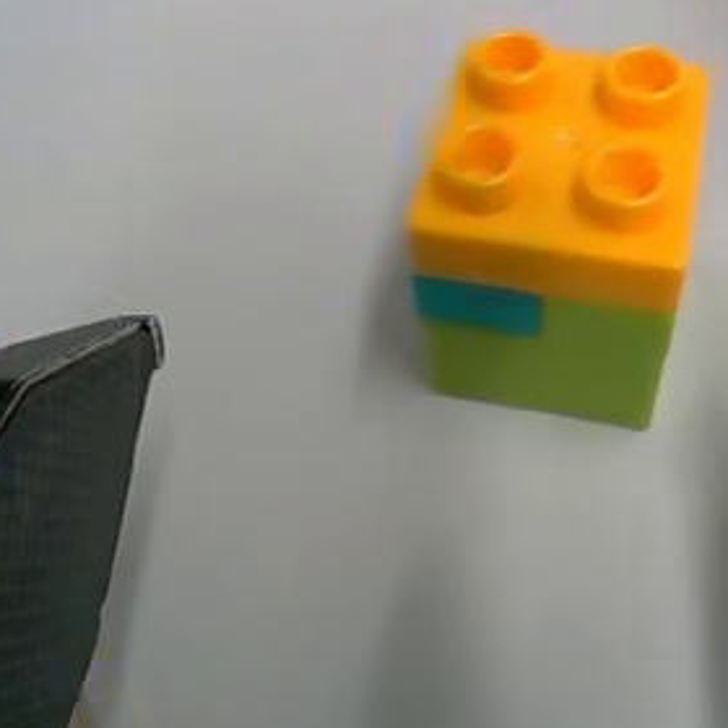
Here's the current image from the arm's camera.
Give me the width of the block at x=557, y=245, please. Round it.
roughly 1 in
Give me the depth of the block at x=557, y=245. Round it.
roughly 4 in
